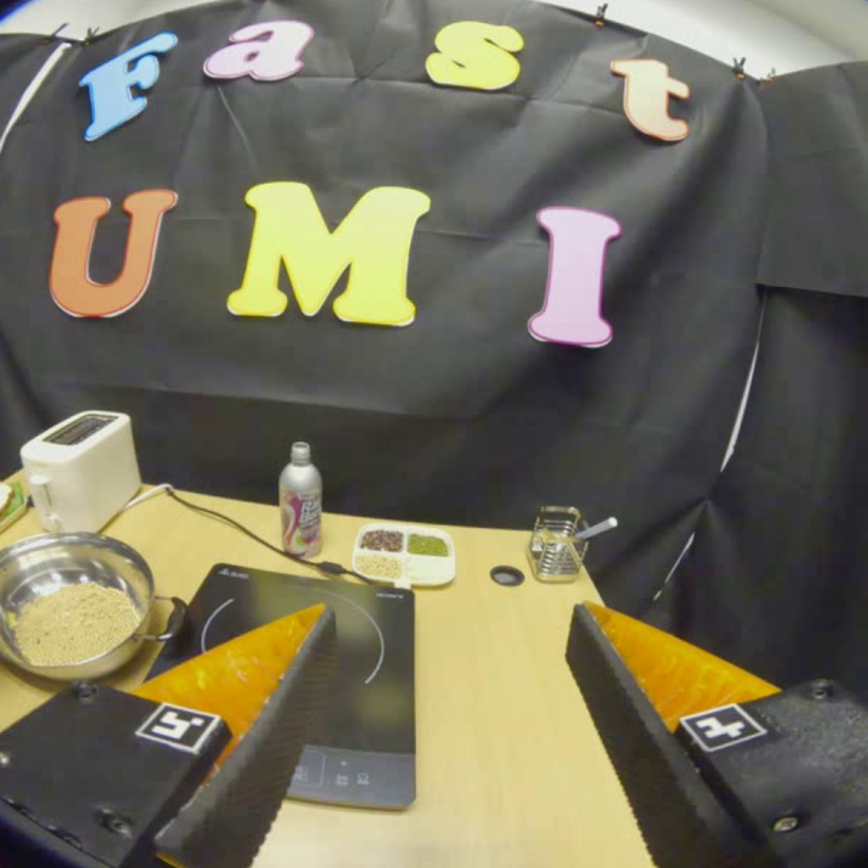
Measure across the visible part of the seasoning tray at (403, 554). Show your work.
Real size ≈ 16.4 cm
Edges: (352, 551), (457, 560)
Size in pixels = √((457 − 352)² + (560 − 551)²) = 105 px
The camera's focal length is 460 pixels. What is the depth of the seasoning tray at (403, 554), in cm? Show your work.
Depth = focal length × real size / size in pixels = 460 × 16.4 / 105 = 71.8 cm
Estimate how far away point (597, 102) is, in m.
0.69
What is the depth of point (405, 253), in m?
0.79
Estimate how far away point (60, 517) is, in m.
0.53
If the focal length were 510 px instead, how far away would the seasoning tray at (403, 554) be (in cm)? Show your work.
Depth = focal length × real size / size in pixels = 510 × 16.4 / 105 = 79.7 cm
